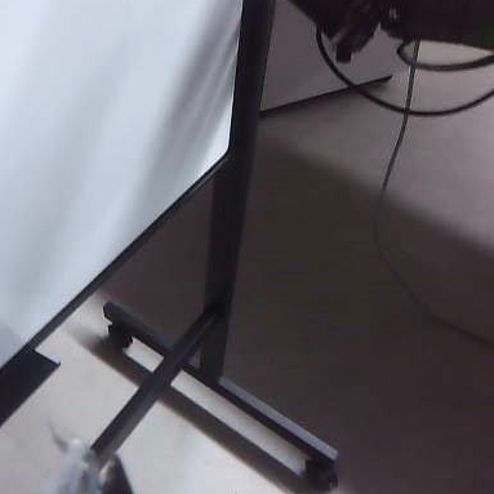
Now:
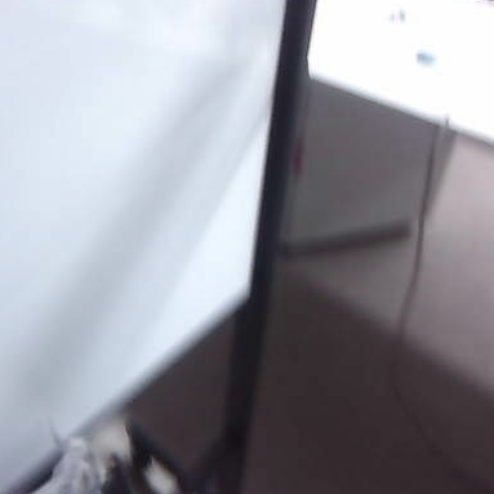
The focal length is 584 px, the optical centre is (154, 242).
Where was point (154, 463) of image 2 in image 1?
[136, 343]
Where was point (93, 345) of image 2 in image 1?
[57, 229]
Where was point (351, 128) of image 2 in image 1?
out of view
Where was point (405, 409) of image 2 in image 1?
[383, 266]
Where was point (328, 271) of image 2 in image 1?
[301, 132]
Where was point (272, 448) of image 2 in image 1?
[253, 316]
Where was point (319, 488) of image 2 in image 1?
[301, 349]
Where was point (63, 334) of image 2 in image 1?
[18, 219]
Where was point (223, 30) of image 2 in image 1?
out of view
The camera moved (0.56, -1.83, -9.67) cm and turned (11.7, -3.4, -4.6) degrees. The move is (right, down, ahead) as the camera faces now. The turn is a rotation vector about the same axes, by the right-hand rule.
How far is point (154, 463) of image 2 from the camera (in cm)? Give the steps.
In image 1: (136, 343)
Lens distortion: small
Without the rotation = (136, 343) rotated by (-11.7, 3.4, 4.6) degrees = (157, 472)
Shift in y = 472 − 463 = 9 px, too small to triangulate
Depth by eye ≈ 133.5 cm
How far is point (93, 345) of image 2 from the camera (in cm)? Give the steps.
In image 1: (57, 229)
Lens distortion: small
Without the rotation = (57, 229) rotated by (-11.7, 3.4, 4.6) degrees = (88, 342)
Shift in x = 88 − 93 = -5 px, too small to triangulate
Depth by eye ≈ 55.5 cm
